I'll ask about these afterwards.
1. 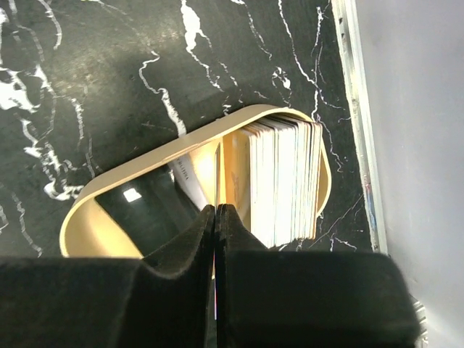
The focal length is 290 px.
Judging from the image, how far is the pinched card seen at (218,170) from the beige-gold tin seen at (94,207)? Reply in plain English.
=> 9.6 centimeters or so.
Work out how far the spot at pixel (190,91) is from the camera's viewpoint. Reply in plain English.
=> I'd estimate 20.8 centimeters.
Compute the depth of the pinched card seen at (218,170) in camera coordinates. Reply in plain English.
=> The pinched card seen at (218,170) sits about 22.8 centimeters away.
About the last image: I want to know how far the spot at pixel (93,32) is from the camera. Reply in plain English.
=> About 17.8 centimeters from the camera.
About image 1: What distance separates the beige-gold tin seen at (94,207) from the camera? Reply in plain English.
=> It's 20.6 centimeters away.
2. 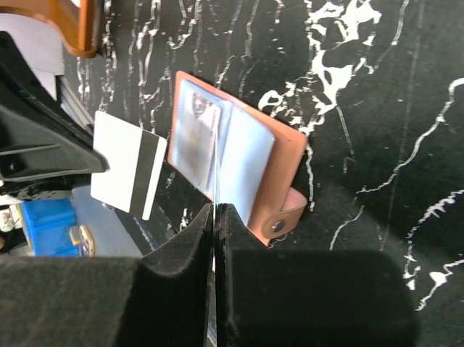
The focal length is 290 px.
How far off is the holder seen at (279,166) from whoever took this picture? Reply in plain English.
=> It's 20.7 centimeters away.
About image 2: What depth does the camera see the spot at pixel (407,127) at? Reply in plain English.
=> Its depth is about 14.5 centimeters.
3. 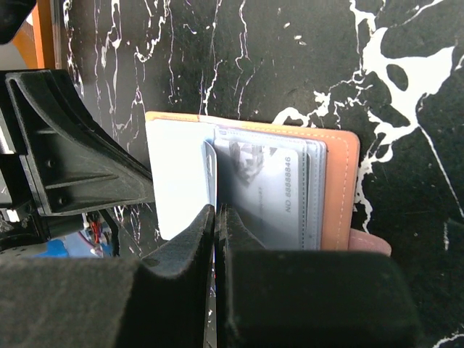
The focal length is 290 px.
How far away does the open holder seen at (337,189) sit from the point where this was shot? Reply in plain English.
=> Roughly 11.6 centimeters from the viewpoint.
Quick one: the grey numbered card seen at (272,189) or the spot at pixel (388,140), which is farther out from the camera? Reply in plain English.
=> The grey numbered card seen at (272,189), by depth.
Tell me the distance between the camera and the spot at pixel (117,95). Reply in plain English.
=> Roughly 26.2 centimeters from the viewpoint.
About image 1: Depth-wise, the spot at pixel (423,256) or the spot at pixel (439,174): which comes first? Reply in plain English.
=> The spot at pixel (439,174), by the look of it.
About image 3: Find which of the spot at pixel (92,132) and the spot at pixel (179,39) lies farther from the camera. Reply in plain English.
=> The spot at pixel (92,132).
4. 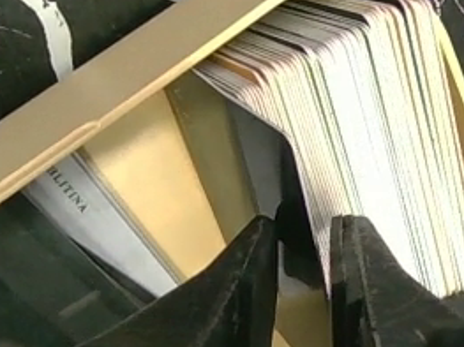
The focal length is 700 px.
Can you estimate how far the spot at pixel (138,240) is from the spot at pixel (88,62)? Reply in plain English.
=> It's about 5.5 centimeters.
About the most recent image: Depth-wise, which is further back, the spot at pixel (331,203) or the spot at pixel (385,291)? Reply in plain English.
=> The spot at pixel (331,203) is more distant.
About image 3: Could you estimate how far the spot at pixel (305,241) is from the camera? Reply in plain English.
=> Its depth is about 12.8 centimeters.
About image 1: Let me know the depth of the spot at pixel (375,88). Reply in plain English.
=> It's roughly 26.9 centimeters from the lens.
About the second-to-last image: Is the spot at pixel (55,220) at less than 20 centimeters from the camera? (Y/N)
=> N
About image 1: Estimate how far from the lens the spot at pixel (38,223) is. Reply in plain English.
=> Around 20.6 centimeters.
